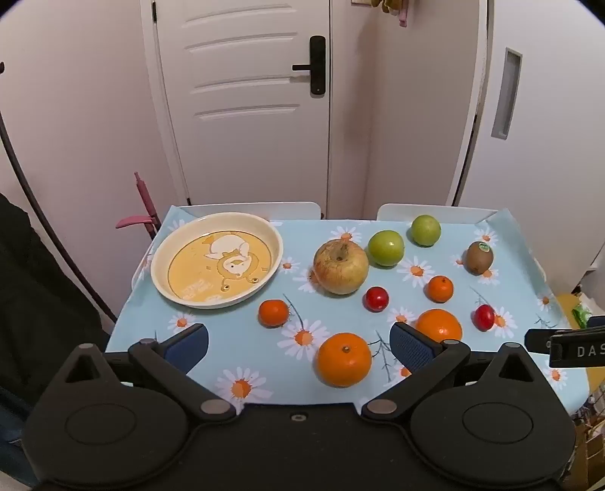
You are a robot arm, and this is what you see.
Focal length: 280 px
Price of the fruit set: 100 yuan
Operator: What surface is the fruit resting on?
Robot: A table with a light blue daisy-print cloth
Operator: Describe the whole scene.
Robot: A table with a flowery cloth holds a cream dish with a yellow cartoon design and an assortment of round produce in orange, green, red and brown. Behind it are a white door with a black handle and pale walls. Black gripper parts fill the bottom of the view.
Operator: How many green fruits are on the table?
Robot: There are two green fruits on the table.
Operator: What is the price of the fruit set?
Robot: The fruit set costs 100 yuan.
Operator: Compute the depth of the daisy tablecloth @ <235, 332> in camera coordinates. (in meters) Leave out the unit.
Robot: 0.342
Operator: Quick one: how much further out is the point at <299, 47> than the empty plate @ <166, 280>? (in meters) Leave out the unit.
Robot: 0.545
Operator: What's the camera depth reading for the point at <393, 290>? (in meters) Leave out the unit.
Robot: 0.388
